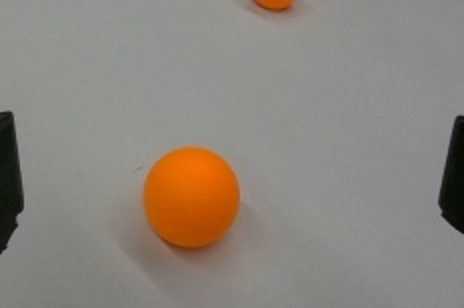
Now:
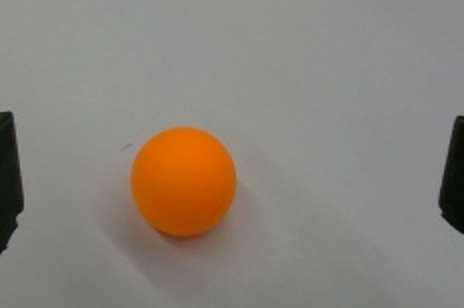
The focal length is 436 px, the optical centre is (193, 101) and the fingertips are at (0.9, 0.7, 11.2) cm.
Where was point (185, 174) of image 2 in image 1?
[193, 188]
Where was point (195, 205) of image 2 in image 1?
[201, 217]
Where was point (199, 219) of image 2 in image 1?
[205, 230]
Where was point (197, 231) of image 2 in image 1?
[203, 242]
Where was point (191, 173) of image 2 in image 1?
[198, 186]
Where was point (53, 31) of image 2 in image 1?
[66, 65]
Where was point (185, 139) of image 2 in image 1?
[192, 157]
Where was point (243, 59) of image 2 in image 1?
[243, 92]
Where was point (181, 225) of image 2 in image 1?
[188, 236]
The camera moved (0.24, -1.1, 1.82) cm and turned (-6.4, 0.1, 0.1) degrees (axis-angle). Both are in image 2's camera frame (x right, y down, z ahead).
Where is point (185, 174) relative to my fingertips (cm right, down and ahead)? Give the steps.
In image 1: (193, 188)
Lens distortion: small
Without the rotation = (193, 188) rotated by (6.4, -0.1, -0.1) degrees = (192, 138)
Parallax in y = 138 - 174 = -36 px
Pixels from centre = 138 - 101 = 37 px
Depth = (focal length * move down - pixels from centre * move ahead) / parallax = (436 * (-1.1) - 37 * 1.82) / (-36) = (-479.6 - 67.34) / (-36) = -546.94 / (-36) = 15.2 cm
Right of the camera = (x - centre x) * depth / focal length = (185 - 193) * 15.2 / 436 = -0.3 cm
Down from the camera = (y - centre y) * depth / focal length = (174 - 101) * 15.2 / 436 = 2.5 cm
Offset = (right, down, depth) - fingertips = (-0.3, 2.5, 15.2) - (0.9, 0.7, 11.2) = (-1.2, 1.8, 4.0) cm
If I closed now, would that point be between the fingertips? no
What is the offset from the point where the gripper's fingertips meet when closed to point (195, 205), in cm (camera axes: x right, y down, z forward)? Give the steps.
In image 1: (201, 217)
Lens distortion: small
Without the rotation = (201, 217) rotated by (6.4, -0.1, -0.1) degrees = (200, 166)
Parallax in y = 166 - 205 = -39 px
Pixels from centre = 166 - 101 = 65 px
Depth = (focal length * move down - pixels from centre * move ahead) / parallax = (436 * (-1.1) - 65 * 1.82) / (-39) = (-479.6 - 118.3) / (-39) = -597.9 / (-39) = 15.3 cm
Right of the camera = (x - centre x) * depth / focal length = (195 - 193) * 15.3 / 436 = 0.1 cm
Down from the camera = (y - centre y) * depth / focal length = (205 - 101) * 15.3 / 436 = 3.6 cm
Offset = (right, down, depth) - fingertips = (0.1, 3.6, 15.3) - (0.9, 0.7, 11.2) = (-0.8, 2.9, 4.1) cm
If I closed now, would that point be between the fingertips? no
